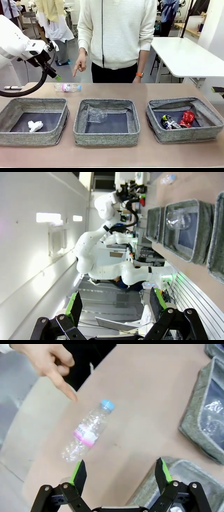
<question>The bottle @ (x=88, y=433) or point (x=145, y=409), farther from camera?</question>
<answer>Point (x=145, y=409)</answer>
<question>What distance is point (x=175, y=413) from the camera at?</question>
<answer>318 mm</answer>
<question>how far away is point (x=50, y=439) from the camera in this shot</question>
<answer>324 mm</answer>
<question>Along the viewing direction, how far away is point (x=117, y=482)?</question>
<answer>301 mm</answer>
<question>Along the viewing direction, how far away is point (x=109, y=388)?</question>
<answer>337 mm</answer>
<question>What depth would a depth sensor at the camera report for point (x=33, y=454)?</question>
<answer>1251 mm</answer>
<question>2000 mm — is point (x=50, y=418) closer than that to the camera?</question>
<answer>Yes</answer>
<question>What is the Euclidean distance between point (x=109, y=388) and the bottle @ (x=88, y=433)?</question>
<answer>143 mm</answer>
